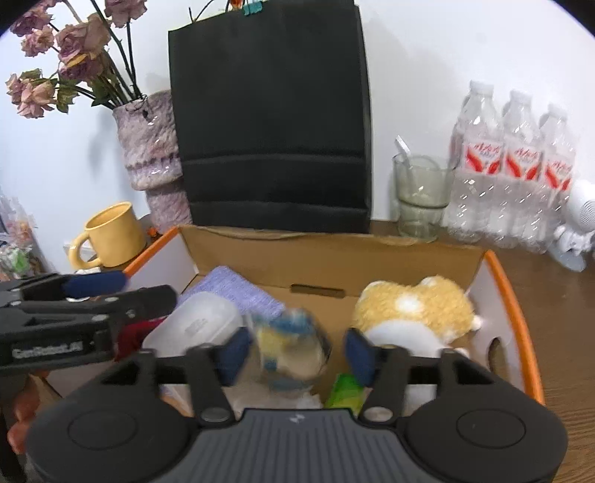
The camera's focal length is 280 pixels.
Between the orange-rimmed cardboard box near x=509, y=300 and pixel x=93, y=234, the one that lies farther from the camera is pixel x=93, y=234.
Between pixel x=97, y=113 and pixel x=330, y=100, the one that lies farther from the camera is pixel x=97, y=113.
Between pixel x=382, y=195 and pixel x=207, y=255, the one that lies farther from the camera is pixel x=382, y=195.
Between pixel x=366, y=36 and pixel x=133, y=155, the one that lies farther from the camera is pixel x=133, y=155.
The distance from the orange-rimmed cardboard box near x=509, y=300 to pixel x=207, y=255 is 30.7 cm.
